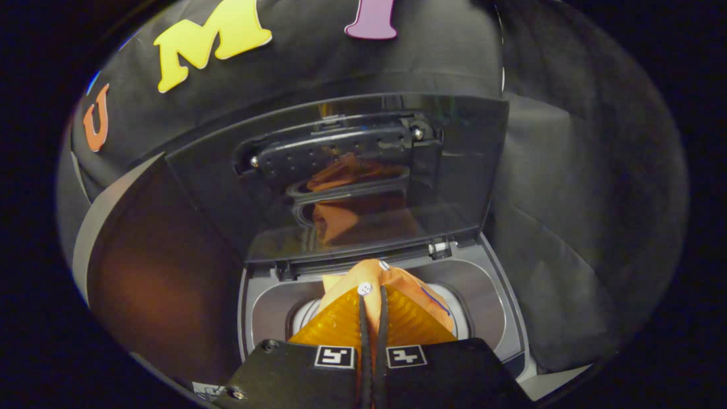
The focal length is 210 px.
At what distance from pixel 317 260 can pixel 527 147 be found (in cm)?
57.0

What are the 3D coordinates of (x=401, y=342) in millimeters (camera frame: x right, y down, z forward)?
(15, 70, 74)

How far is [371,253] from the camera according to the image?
0.285 m

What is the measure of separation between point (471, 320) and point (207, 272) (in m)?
0.398

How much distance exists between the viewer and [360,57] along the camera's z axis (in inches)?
16.32

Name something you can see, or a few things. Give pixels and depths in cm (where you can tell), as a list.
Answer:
- grey top-loading washing machine (483,293): 22.6 cm
- dark reddish-brown glossy panel (157,280)
- orange buttoned cloth garment (376,277)

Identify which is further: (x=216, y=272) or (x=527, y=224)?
(x=527, y=224)

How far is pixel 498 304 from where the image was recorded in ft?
0.632

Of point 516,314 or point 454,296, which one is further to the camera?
point 454,296

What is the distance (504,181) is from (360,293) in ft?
1.907

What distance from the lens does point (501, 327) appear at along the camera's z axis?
16.9 centimetres

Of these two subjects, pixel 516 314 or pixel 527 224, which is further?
pixel 527 224

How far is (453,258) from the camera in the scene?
0.256 metres

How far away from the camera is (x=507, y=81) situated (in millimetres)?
378

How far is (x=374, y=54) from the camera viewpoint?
0.411 meters

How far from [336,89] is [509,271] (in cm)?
82.8

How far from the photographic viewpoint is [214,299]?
0.777 ft

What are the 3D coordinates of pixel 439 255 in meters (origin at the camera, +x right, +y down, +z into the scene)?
(0.102, 0.079, 0.267)
